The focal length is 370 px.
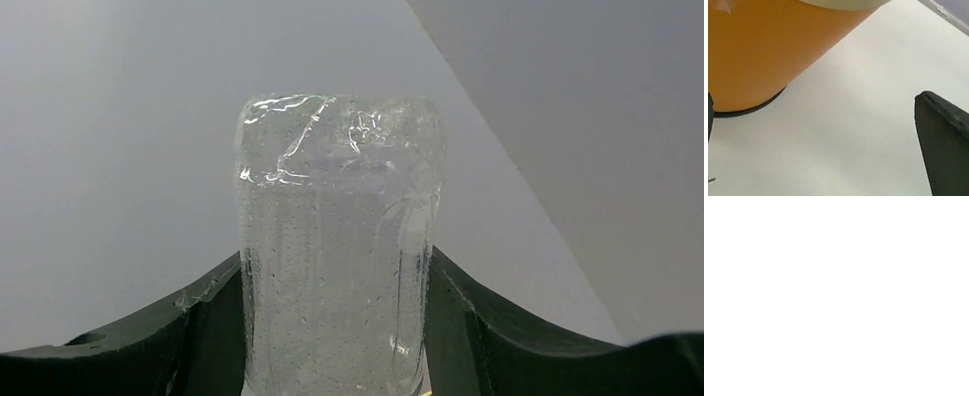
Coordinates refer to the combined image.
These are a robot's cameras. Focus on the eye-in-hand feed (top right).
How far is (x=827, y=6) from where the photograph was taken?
237 mm

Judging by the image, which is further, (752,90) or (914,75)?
(914,75)

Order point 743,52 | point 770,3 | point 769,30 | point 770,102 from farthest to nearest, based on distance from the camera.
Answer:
1. point 770,102
2. point 743,52
3. point 769,30
4. point 770,3

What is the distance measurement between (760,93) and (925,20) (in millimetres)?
440

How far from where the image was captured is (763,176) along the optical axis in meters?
0.42

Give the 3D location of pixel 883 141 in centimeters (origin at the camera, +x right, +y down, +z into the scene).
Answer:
(6.5, 6.2, 54.3)

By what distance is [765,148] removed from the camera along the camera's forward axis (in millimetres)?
436

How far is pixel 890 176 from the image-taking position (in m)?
0.53

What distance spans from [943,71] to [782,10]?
504 millimetres

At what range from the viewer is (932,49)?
0.69 metres

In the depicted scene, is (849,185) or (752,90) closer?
(752,90)

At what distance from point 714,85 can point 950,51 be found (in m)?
0.52

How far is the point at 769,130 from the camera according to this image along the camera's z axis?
0.45m

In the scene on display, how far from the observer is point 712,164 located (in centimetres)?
39.6

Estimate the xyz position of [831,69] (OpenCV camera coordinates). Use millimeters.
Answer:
(-10, -42, 532)

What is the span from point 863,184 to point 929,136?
37.7cm

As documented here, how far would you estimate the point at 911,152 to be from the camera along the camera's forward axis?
0.57m
